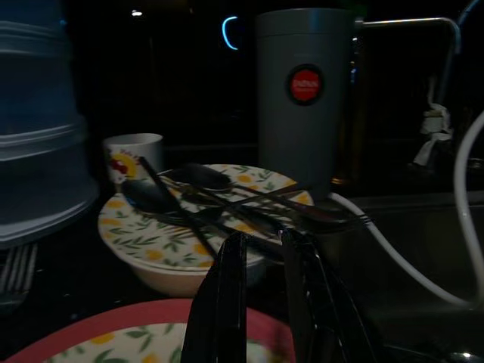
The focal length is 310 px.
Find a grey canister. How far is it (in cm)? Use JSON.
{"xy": [303, 43], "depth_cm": 34.9}
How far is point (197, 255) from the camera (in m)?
0.22
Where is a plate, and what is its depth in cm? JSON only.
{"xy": [141, 240], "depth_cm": 23.8}
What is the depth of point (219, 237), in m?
0.23
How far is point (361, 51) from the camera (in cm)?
42.4
